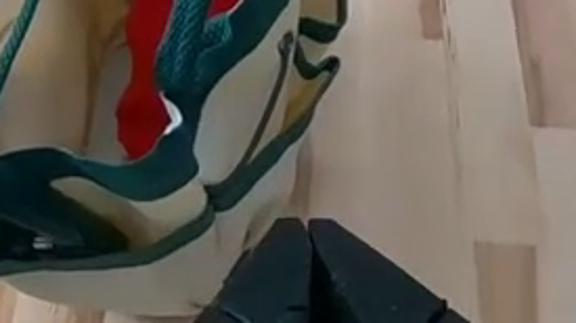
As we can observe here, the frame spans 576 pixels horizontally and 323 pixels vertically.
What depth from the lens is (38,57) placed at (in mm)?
269

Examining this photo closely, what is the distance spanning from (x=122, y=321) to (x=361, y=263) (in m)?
0.261

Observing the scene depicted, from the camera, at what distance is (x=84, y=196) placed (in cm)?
22.7

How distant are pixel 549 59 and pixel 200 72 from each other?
27.5 centimetres

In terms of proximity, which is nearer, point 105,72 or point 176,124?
point 176,124

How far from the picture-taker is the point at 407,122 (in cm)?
38.7

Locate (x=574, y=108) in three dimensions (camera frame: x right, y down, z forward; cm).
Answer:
(16.3, -3.1, 39.8)

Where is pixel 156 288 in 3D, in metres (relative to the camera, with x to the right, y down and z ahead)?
(-0.054, 0.051, 0.273)

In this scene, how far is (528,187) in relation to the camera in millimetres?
373

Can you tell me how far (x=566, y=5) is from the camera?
43.4 cm

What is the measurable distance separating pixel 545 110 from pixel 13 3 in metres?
0.292

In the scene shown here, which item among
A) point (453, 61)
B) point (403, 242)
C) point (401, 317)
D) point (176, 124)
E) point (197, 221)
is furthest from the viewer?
point (453, 61)

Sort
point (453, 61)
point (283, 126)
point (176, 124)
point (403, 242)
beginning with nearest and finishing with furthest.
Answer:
point (176, 124) < point (283, 126) < point (403, 242) < point (453, 61)

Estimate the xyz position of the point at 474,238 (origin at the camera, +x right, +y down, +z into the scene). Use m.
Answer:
(0.095, 0.039, 0.358)

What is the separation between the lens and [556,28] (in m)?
0.424

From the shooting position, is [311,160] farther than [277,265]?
Yes

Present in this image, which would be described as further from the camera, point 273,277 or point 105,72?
point 105,72

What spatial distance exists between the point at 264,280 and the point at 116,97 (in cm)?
29.2

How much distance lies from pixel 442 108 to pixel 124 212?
0.221 meters

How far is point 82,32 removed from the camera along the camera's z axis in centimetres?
32.5

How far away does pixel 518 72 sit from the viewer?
40.8 cm

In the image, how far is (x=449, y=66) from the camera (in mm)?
406

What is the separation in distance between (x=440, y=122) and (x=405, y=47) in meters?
0.054
